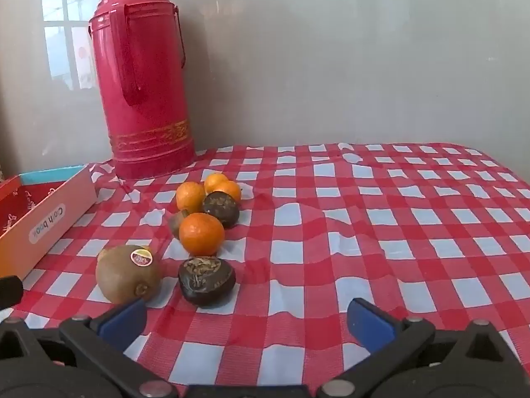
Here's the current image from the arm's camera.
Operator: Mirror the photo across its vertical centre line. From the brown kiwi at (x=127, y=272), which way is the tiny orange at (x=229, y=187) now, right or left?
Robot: left
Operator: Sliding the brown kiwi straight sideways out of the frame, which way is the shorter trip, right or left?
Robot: left
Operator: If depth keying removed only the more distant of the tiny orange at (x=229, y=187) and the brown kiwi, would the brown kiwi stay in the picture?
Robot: yes
